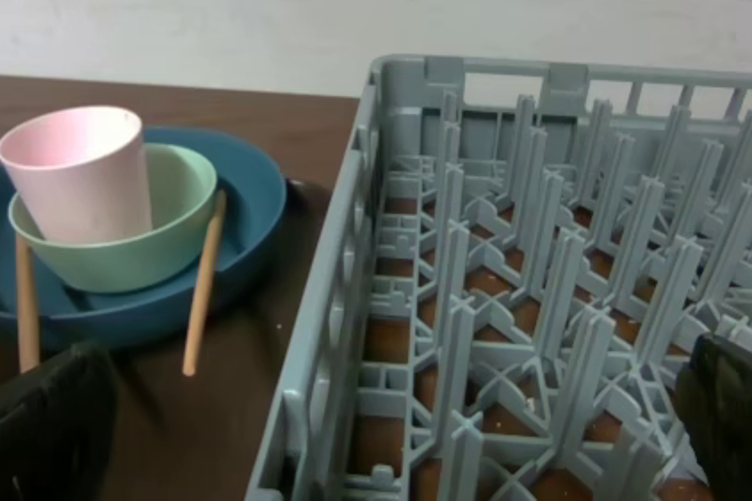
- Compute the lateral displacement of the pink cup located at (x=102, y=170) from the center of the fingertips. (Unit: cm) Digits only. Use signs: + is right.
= -15.3
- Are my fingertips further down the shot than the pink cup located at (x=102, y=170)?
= yes
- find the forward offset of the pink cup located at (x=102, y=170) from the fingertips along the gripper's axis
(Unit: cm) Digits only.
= 20.7
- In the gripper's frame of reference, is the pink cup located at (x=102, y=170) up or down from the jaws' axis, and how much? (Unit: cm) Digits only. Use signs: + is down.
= 5.2
